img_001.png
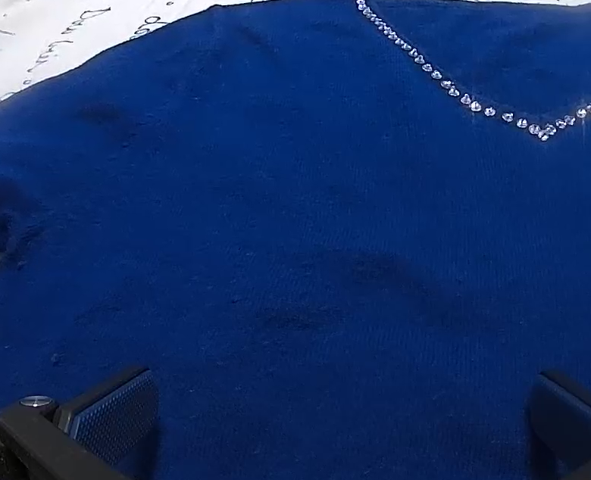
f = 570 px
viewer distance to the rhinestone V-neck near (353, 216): 18 cm
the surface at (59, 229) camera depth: 20 cm
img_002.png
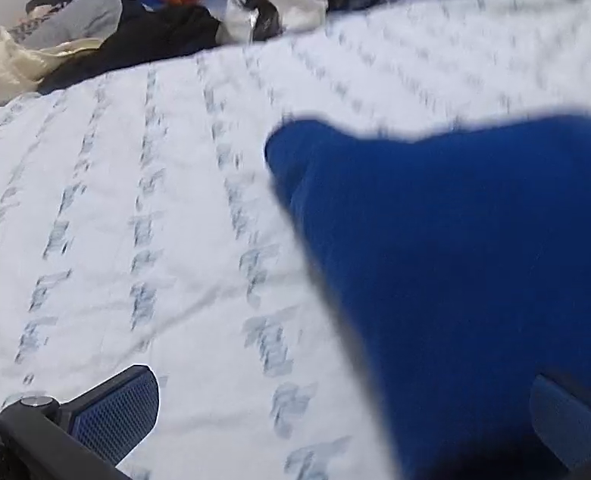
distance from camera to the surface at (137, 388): 13 cm
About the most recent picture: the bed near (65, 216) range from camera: 39 cm
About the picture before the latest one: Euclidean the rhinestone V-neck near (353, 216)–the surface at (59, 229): 11 cm
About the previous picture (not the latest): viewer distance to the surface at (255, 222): 19 cm
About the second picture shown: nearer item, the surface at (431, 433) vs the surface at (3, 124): The surface at (431, 433)
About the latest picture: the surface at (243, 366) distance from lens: 25 cm
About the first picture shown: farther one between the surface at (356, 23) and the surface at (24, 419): The surface at (356, 23)
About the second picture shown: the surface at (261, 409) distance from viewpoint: 23 cm
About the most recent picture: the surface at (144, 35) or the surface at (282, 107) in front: The surface at (282, 107)
